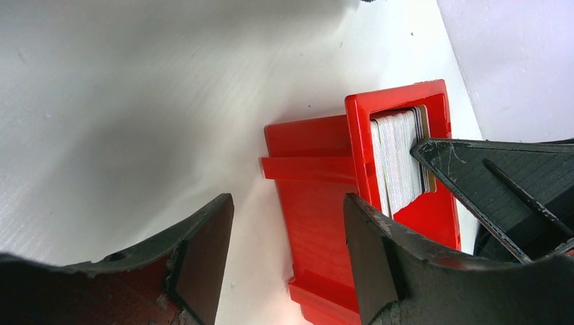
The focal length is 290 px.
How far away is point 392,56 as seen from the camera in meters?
0.313

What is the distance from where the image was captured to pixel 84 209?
125mm

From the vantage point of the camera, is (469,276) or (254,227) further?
(254,227)

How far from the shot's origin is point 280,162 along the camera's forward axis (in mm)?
176

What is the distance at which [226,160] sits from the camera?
0.173 meters

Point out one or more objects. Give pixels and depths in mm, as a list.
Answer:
- bin (318, 203): 172 mm

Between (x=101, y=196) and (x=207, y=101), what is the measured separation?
71 millimetres

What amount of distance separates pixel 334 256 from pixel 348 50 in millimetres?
178

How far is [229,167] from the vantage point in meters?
0.175

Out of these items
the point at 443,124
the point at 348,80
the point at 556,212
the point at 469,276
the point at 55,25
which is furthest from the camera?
the point at 348,80

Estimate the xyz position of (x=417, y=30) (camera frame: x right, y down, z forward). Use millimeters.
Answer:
(153, -161, 353)

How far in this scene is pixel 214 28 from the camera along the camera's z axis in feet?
0.551

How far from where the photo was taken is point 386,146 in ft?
0.493

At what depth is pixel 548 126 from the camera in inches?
18.84

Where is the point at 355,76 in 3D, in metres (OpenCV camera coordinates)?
(0.058, -0.079, 0.265)

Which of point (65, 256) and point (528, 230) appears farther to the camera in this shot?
point (528, 230)

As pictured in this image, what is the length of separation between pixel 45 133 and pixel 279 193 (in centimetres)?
12.7

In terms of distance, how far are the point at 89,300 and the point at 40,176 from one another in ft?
0.318
